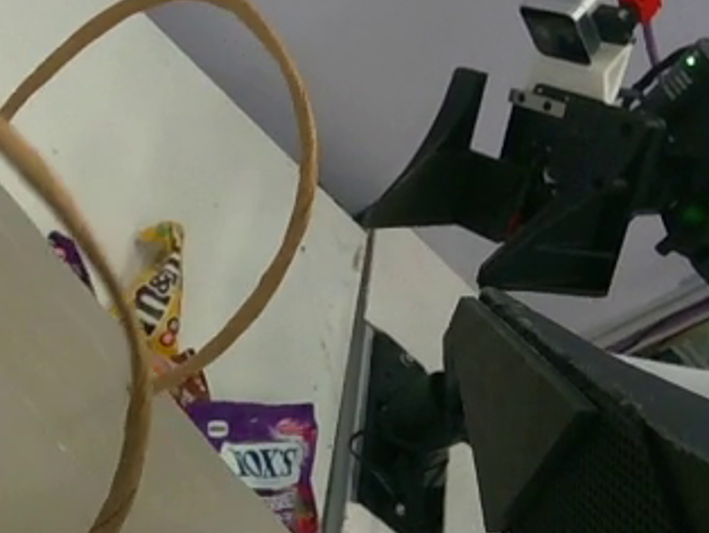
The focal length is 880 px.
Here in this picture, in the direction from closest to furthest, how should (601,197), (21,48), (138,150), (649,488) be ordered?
1. (649,488)
2. (601,197)
3. (21,48)
4. (138,150)

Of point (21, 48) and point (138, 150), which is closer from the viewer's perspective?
point (21, 48)

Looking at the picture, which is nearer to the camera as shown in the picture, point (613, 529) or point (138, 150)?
point (613, 529)

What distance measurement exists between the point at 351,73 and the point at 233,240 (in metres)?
0.256

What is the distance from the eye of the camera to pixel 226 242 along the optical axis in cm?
76.0

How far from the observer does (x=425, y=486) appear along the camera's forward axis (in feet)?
2.626

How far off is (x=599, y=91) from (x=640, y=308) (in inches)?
22.74

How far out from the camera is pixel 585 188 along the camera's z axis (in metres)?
0.486

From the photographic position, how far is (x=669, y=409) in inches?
3.72

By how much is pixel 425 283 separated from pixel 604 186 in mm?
532

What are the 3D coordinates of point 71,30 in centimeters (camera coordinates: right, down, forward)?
(-24.6, -20.5, 73.0)

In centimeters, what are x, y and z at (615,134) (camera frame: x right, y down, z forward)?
(14.0, -7.2, 49.4)

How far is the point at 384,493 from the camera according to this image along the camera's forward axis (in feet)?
2.460

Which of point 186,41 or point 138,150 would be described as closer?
point 138,150

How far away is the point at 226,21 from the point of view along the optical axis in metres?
0.888

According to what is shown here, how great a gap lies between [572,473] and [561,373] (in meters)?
0.012

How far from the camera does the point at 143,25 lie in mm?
821

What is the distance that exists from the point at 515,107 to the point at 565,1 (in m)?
0.077

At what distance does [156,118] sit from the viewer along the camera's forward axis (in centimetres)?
76.5

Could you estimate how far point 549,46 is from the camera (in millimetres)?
536

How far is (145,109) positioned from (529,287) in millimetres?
415

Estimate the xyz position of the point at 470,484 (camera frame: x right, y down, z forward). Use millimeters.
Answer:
(108, 206, 878)

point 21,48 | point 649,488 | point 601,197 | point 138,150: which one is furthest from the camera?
point 138,150
